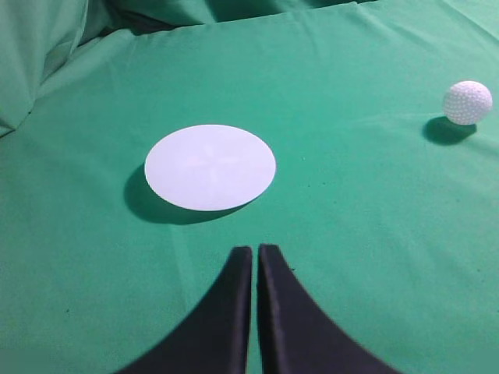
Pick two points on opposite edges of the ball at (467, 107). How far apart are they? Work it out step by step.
Actual size ≈ 3.6 cm
Opposite edges: (467, 81), (467, 125)
Apparent size = 125 - 81 = 44 px
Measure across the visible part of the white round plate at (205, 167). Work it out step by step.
Actual size ≈ 10.8 cm
Opposite edges: (145, 167), (275, 167)
Apparent size = 275 - 145 = 130 px
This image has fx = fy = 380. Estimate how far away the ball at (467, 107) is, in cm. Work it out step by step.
Distance = focal length * actual size / apparent size = 380 * 3.6 / 44 = 31.1 cm
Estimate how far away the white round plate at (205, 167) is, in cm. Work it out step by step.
Distance = focal length * actual size / apparent size = 380 * 10.8 / 130 = 31.6 cm
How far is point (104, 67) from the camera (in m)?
0.493
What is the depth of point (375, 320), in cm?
21.9
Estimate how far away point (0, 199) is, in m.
0.319
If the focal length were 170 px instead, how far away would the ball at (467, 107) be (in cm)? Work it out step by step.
Distance = focal length * actual size / apparent size = 170 * 3.6 / 44 = 13.9 cm
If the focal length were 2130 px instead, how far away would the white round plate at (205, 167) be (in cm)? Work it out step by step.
Distance = focal length * actual size / apparent size = 2130 * 10.8 / 130 = 177.0 cm
